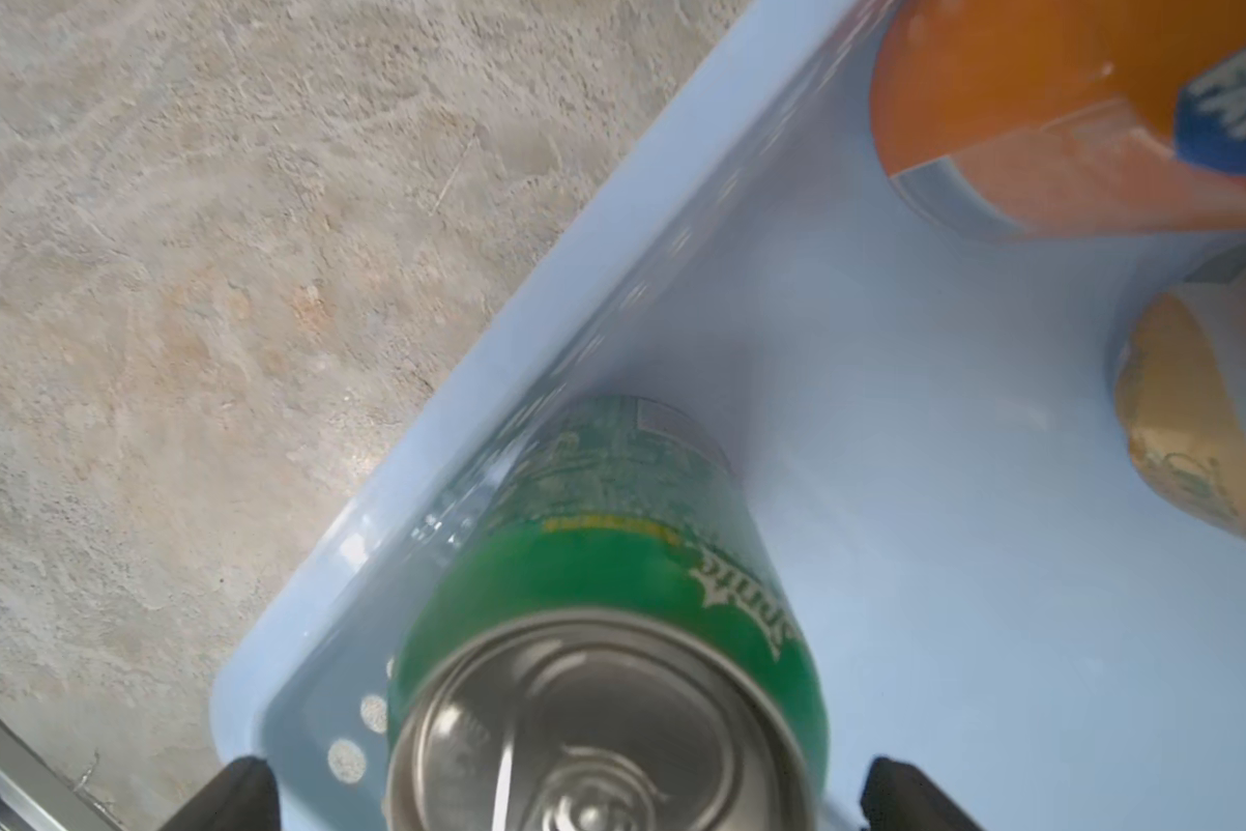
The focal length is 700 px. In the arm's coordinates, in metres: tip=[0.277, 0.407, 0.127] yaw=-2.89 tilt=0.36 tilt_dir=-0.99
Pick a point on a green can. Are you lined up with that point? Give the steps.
Green can: at (608, 747)
Spot straight below the gripper: (573, 788)
Error right in the picture ≈ 0.005 m
Error up in the picture ≈ 0.010 m
Picture right, in the arm's axes = (cos(yaw), sin(yaw)) = (cos(-2.89), sin(-2.89)) = (-0.969, -0.249)
Picture up, in the arm's axes = (-sin(yaw), cos(yaw)) = (0.249, -0.969)
Move = error right × picture right + error up × picture up = 0.005 × (-0.969, -0.249) + 0.010 × (0.249, -0.969) = (-0.002, -0.011) m
New position = tip + move = (0.277, 0.407) + (-0.002, -0.011) = (0.275, 0.396) m
Length of the move = √((-0.002)² + (-0.011)²) = 0.011 m
Lined up (within 0.02 m)? 0.011 < 0.02, so yes
